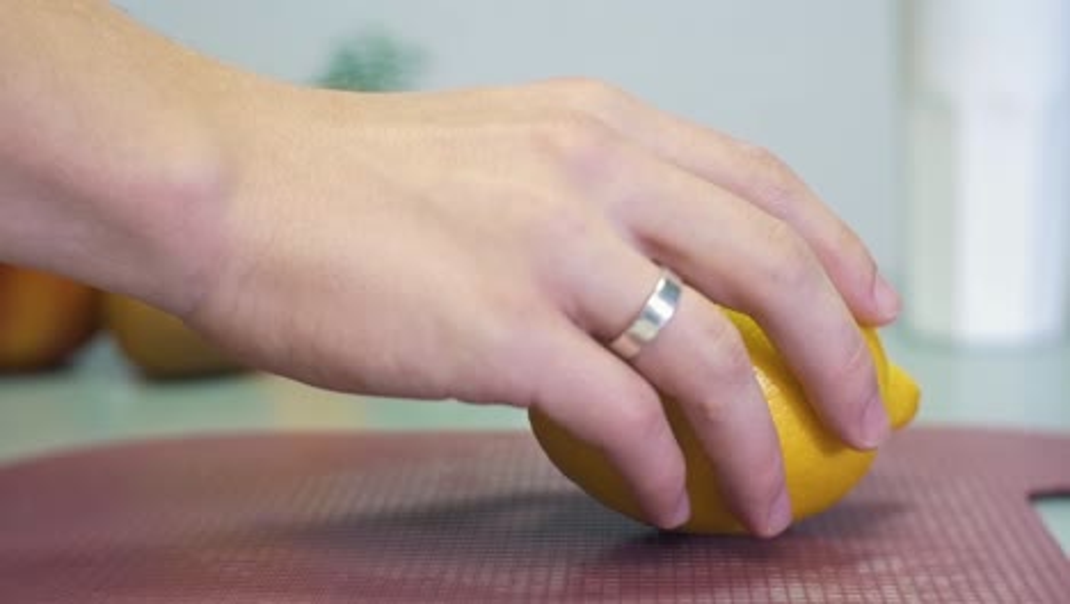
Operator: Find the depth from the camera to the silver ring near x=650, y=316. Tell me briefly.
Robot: That's 56.6 centimetres.
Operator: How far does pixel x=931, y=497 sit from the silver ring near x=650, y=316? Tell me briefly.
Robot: It's about 13.4 centimetres.
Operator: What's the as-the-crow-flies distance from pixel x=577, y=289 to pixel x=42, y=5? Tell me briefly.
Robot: Best guess: 13.4 centimetres.
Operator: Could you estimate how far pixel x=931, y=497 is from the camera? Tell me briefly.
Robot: Close to 66.7 centimetres.
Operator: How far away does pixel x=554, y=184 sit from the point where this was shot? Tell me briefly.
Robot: 56.6 centimetres or so.
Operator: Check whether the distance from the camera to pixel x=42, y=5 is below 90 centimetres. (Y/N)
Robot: Y.
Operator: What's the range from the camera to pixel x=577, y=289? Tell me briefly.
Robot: That's 56.3 centimetres.
